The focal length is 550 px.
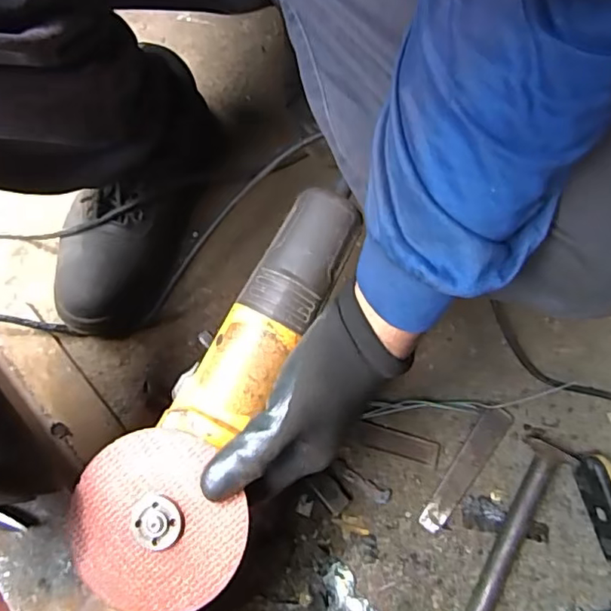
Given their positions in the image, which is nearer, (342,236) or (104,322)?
(342,236)

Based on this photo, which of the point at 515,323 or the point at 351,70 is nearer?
the point at 351,70

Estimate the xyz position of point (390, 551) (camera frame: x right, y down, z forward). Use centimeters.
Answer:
(8.5, 24.9, 57.7)

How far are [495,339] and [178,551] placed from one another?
0.427 m

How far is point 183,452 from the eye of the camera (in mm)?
333

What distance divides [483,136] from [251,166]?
43.5 centimetres

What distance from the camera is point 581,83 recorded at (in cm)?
23.5

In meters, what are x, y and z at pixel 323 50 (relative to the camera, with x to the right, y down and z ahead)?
(0.012, -0.165, 0.348)

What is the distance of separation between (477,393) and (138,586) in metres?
0.421

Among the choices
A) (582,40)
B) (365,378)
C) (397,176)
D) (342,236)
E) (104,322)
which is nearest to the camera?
(582,40)

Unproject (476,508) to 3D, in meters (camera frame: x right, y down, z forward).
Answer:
(0.175, 0.209, 0.591)

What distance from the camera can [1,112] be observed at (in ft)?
0.916

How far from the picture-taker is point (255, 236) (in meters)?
0.630

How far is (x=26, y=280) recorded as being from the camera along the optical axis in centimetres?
61.2

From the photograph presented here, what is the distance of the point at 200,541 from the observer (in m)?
0.327

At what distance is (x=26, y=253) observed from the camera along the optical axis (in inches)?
24.52

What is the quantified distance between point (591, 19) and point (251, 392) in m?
0.268

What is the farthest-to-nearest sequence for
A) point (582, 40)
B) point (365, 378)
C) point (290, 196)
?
point (290, 196) → point (365, 378) → point (582, 40)

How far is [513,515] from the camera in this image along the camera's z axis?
578 millimetres

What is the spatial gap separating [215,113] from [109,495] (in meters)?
0.484

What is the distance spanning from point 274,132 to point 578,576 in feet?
1.920

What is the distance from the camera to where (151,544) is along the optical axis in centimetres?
32.3
